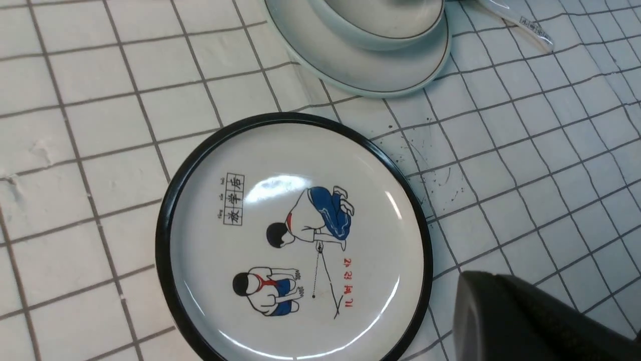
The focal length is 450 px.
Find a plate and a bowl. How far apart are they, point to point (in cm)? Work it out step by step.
Plate: pixel (294, 246), depth ~ 31.0 cm
Bowl: pixel (379, 24), depth ~ 39.4 cm
Gap across the image ~ 19.4 cm
Depth gap = 39.4 - 31.0 = 8.4 cm
Total distance = sqrt(gap across the image**2 + depth gap**2) = sqrt(19.4**2 + 8.4**2) = 21.1 cm
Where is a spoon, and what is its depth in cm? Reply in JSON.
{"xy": [528, 26], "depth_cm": 47.8}
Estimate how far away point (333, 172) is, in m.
0.337
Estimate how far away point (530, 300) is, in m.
0.099
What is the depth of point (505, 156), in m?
0.412
